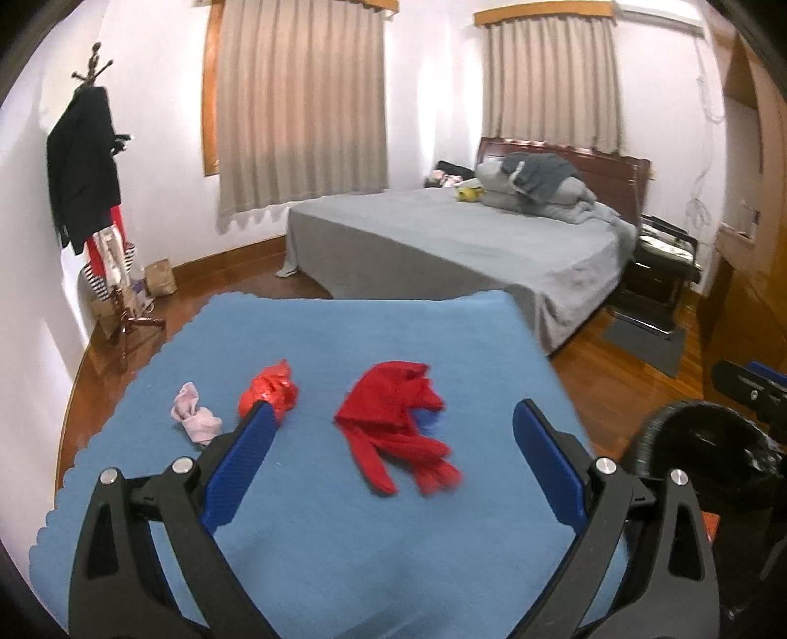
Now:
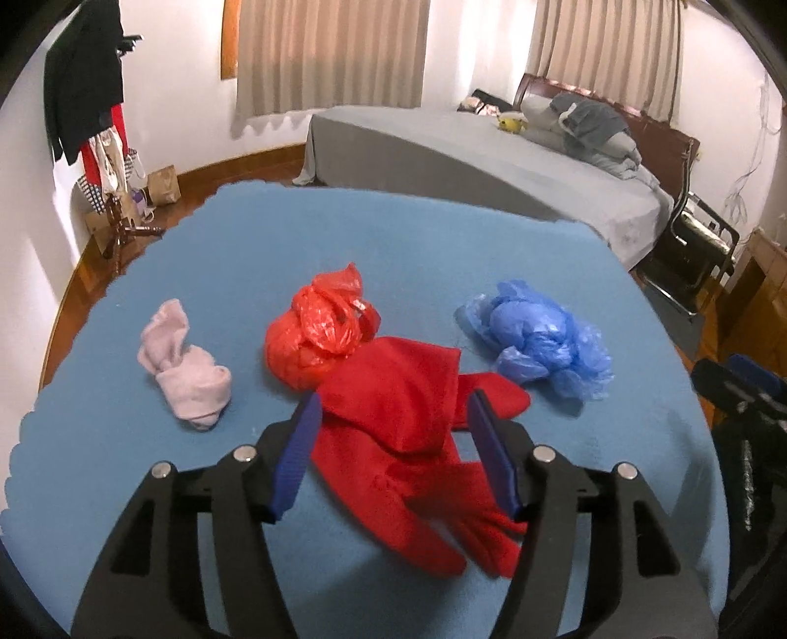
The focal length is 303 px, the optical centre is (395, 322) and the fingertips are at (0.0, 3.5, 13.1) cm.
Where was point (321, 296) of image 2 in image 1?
[263, 379]
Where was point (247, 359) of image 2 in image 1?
[230, 413]
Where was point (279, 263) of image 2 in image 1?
[250, 359]
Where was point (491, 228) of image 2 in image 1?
[400, 317]
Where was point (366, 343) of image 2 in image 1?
[289, 403]
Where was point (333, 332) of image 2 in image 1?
[269, 397]
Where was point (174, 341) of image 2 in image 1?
[191, 404]
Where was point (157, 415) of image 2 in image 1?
[180, 444]
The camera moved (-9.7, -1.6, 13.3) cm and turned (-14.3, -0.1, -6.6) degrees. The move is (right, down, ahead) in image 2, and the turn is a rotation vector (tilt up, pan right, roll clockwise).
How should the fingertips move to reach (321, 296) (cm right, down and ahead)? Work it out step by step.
Match in image 1: (263, 379)
Lens distortion: too large to triangulate
Depth by eye ~ 16.1 cm
Right of the camera ~ -4.1 cm
Down from the camera ~ -1.4 cm
Offset = (right, down, depth) - fingertips = (-4.1, -1.4, 16.1) - (0.0, 3.5, 13.1) = (-4.1, -4.9, 3.0) cm
Between the fingers? no
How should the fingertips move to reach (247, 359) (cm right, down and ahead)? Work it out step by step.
Match in image 1: (230, 413)
Lens distortion: too large to triangulate
Depth by eye ~ 17.6 cm
Right of the camera ~ -9.5 cm
Down from the camera ~ 2.4 cm
Offset = (right, down, depth) - fingertips = (-9.5, 2.4, 17.6) - (0.0, 3.5, 13.1) = (-9.5, -1.1, 4.5) cm
Between the fingers? no
